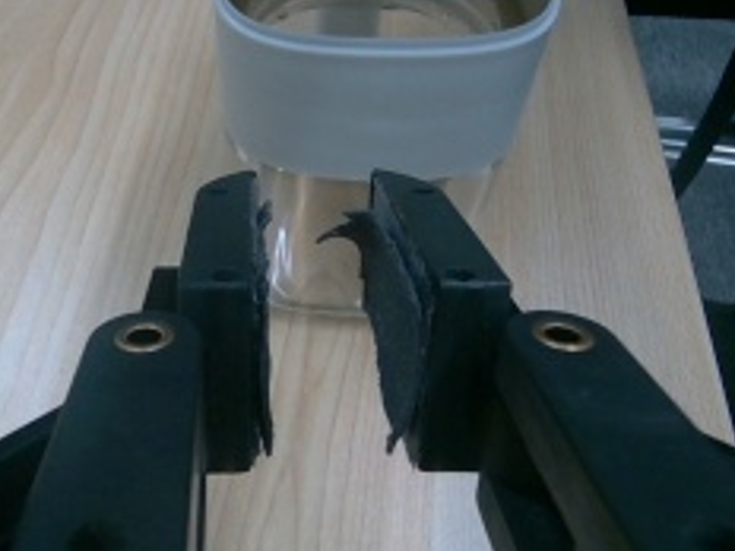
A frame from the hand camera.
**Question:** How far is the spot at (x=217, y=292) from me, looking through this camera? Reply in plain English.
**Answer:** Roughly 0.079 m.

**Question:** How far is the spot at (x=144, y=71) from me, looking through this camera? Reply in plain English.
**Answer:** Roughly 0.280 m.

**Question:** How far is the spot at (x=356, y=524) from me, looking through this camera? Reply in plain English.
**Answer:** Roughly 0.186 m.

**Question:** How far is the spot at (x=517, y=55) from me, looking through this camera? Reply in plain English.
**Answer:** Roughly 0.142 m.

